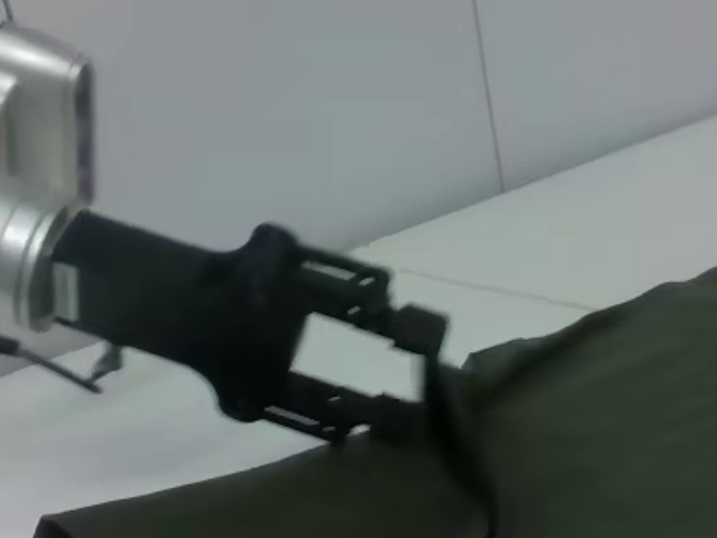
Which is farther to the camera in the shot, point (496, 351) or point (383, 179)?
point (383, 179)

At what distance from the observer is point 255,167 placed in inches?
35.32

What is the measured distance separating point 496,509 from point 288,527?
8.6 cm

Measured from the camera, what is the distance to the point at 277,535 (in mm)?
457

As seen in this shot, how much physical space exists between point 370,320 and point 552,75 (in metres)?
0.659

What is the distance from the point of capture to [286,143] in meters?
0.909

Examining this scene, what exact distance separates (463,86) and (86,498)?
565 millimetres

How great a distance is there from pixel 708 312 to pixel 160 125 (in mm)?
432

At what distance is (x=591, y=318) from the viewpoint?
0.627 meters

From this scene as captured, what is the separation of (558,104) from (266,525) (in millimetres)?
674

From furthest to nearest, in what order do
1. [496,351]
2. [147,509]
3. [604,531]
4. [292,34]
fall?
[292,34], [496,351], [147,509], [604,531]

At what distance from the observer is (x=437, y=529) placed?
439 millimetres

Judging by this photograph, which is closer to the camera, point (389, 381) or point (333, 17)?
point (389, 381)

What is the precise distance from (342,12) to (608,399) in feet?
1.601

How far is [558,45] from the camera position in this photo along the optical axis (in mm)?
1036

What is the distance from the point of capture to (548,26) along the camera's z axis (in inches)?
40.43

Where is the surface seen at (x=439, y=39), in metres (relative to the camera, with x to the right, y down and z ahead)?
(0.068, -0.194, 0.968)

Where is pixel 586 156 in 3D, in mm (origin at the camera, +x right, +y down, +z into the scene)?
(214, -105, 1076)

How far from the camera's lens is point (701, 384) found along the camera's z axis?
0.529m

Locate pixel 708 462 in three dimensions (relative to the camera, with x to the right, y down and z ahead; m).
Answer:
(0.139, 0.078, 0.453)

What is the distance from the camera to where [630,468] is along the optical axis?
46.1 centimetres

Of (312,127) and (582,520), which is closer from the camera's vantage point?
(582,520)

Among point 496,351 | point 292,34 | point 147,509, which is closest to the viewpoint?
point 147,509
